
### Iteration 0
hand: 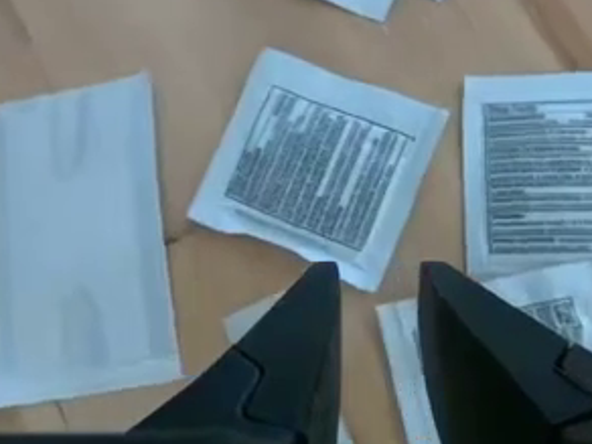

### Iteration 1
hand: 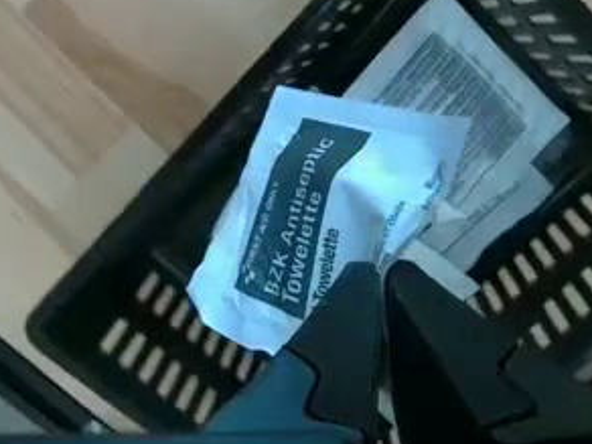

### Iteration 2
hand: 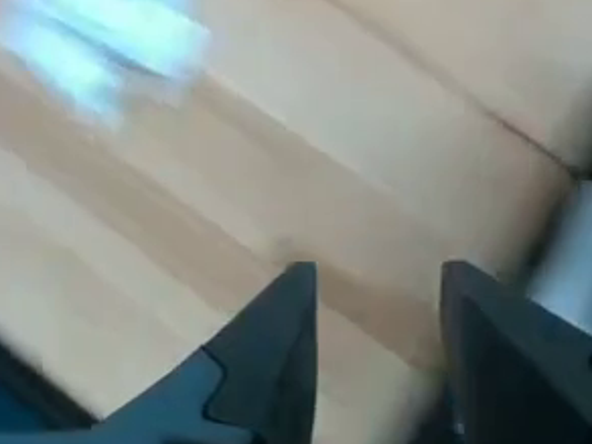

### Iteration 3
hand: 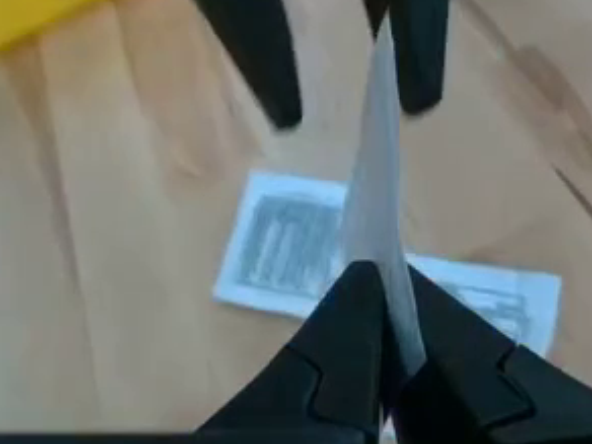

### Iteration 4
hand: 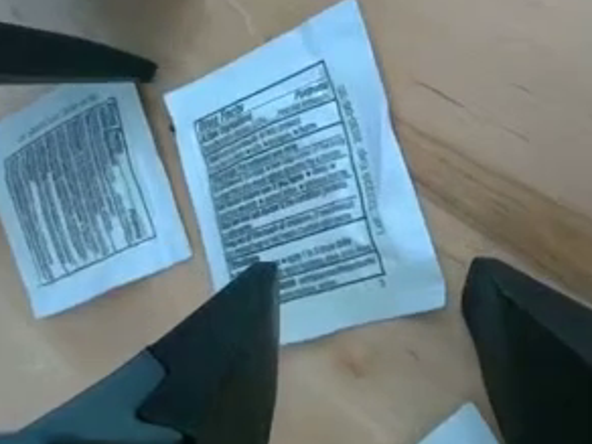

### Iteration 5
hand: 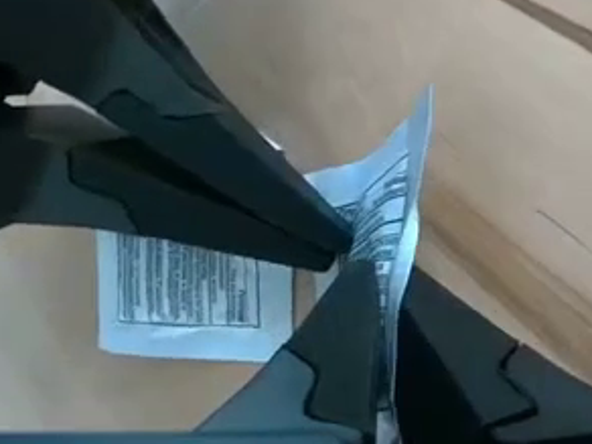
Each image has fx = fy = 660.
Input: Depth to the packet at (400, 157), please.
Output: 11.5 centimetres
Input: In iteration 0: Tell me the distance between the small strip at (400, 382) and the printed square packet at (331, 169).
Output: 5.8 centimetres
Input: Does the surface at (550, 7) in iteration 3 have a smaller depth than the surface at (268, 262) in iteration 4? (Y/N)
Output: N
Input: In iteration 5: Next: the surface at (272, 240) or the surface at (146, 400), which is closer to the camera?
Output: the surface at (272, 240)
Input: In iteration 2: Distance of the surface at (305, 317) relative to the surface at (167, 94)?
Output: 16.5 centimetres
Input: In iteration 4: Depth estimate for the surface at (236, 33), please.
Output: 11.5 centimetres
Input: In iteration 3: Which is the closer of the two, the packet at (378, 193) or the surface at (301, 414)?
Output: the surface at (301, 414)
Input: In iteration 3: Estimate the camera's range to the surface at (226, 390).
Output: 21.9 centimetres
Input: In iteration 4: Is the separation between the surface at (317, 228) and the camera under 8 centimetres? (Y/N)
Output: N
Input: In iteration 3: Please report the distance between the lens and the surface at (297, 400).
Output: 6.4 centimetres
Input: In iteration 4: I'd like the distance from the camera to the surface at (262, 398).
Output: 9.0 centimetres
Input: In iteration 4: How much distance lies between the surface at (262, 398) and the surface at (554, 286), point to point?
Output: 4.2 centimetres
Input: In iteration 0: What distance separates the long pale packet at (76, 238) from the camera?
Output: 19.2 centimetres
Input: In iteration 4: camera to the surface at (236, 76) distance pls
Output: 11.6 centimetres
